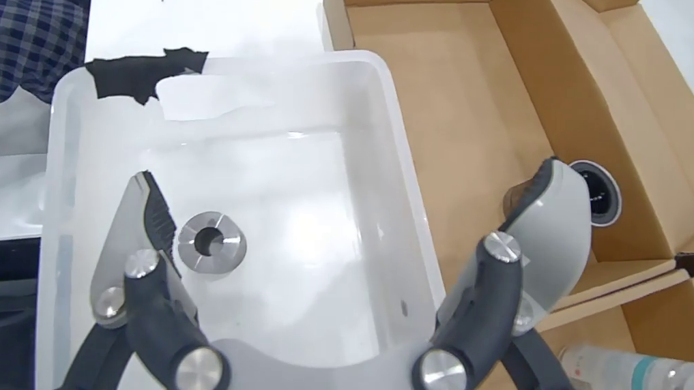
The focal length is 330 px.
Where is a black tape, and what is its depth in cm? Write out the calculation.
Position in the image: (133, 77)
Endpoints: (95, 85), (201, 70)
Apparent size = sqrt((201 - 95)^2 + (85 - 70)^2) = 107 px
Real size ≈ 6.3 cm
Distance = focal length * real size / apparent size = 330 * 6.3 / 107 = 19.4 cm
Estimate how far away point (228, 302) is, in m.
0.238
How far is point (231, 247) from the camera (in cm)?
20.4
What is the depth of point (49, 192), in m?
0.158
